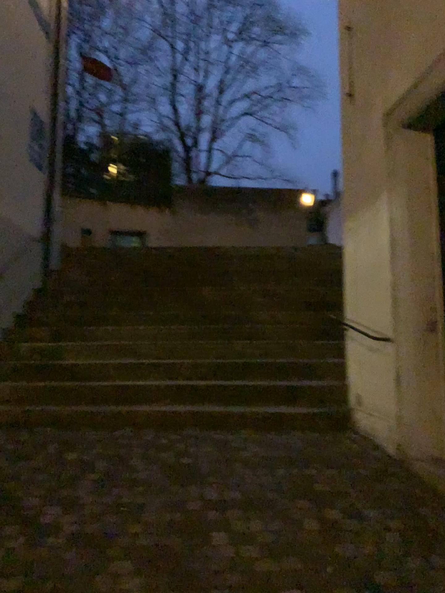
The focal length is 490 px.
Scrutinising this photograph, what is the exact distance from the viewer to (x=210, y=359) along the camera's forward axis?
16.1 ft

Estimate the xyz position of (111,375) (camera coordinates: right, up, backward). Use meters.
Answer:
(-1.02, -0.79, -4.56)

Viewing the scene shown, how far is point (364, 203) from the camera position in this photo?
11.4ft

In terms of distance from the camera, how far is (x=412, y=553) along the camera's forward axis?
81.9 inches

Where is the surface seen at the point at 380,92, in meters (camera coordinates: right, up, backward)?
(1.05, 1.31, -3.27)

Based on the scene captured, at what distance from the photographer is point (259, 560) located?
2025mm

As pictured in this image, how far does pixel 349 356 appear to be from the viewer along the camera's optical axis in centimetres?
378

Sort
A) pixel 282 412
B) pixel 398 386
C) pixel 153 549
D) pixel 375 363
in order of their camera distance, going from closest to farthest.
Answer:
1. pixel 153 549
2. pixel 398 386
3. pixel 375 363
4. pixel 282 412

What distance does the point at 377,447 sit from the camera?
323cm

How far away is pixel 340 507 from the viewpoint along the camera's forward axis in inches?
96.5

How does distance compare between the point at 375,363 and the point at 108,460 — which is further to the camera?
the point at 375,363

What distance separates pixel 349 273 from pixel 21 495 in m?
2.61

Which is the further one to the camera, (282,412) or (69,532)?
(282,412)

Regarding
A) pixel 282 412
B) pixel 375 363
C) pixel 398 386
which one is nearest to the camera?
pixel 398 386

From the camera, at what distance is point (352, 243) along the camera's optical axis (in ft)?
12.0

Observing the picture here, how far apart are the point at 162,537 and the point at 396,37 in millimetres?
3095

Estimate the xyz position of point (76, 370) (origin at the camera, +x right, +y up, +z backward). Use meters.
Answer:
(-1.36, -0.76, -4.65)

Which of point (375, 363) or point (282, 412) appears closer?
point (375, 363)

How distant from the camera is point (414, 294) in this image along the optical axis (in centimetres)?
299

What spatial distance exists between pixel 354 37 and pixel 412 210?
154 centimetres

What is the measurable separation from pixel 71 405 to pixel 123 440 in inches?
37.3

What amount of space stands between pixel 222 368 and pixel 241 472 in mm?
1884

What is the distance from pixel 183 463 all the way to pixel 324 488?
2.79 feet
